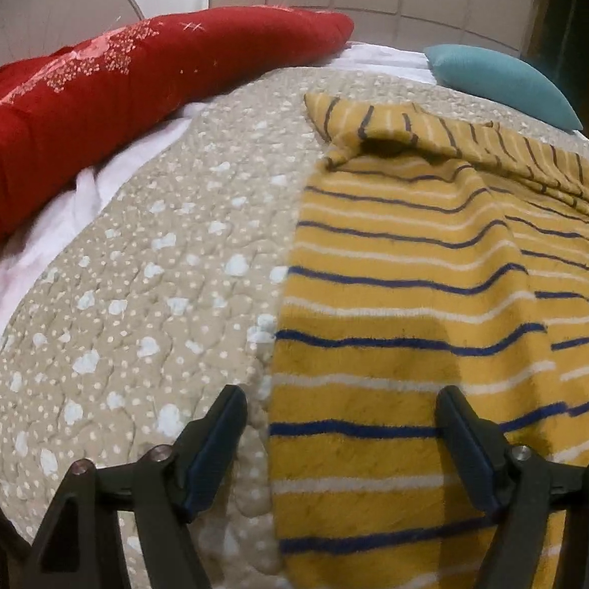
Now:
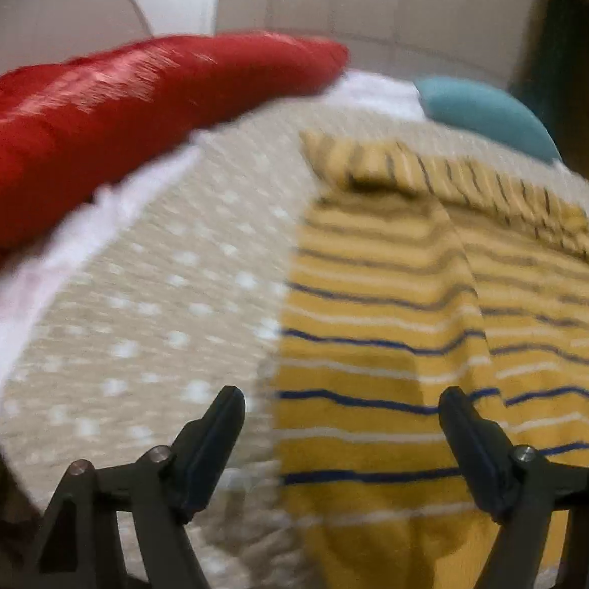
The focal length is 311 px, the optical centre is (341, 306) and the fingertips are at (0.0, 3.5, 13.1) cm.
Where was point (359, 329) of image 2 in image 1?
[382, 325]
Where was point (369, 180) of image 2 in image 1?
[386, 140]
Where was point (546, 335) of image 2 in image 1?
out of view
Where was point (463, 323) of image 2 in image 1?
[516, 312]
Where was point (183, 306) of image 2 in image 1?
[159, 302]
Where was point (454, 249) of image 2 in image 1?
[493, 218]
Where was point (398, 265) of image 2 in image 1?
[426, 238]
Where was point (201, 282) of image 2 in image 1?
[181, 270]
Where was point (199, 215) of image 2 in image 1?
[184, 190]
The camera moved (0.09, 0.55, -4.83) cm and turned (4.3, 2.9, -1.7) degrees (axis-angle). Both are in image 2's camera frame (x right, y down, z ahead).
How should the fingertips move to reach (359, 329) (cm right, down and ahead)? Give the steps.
Match in image 1: (382, 325)
Lens distortion: small
With the camera's turn undone = (382, 325) rotated by (-4.3, -2.9, 1.7) degrees = (365, 349)
Parallax in y = 349 - 329 = 20 px
Pixels from centre = 349 - 306 = 43 px
Depth = (focal length * move down - pixels from centre * move ahead) / parallax = (311 * 0.55 - 43 * (-4.83)) / 20 = (171.05 - (-207.69)) / 20 = 378.74 / 20 = 18.9 cm
Right of the camera = (x - centre x) * depth / focal length = (359 - 341) * 18.9 / 311 = 1.1 cm
Down from the camera = (y - centre y) * depth / focal length = (329 - 306) * 18.9 / 311 = 1.4 cm
Offset = (right, down, depth) - fingertips = (1.1, 1.4, 18.9) - (0.0, 3.5, 13.1) = (1.1, -2.1, 5.8) cm
Would the fingertips close on that exact spot? no
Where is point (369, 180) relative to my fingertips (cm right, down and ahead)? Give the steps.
Match in image 1: (386, 140)
Lens distortion: too large to triangulate
Depth by eye ~ 30.6 cm
Right of the camera ~ 3.0 cm
Down from the camera ~ -13.2 cm
Offset = (right, down, depth) - fingertips = (3.0, -13.2, 30.6) - (0.0, 3.5, 13.1) = (3.0, -16.7, 17.5) cm
Would the fingertips close on that exact spot? no
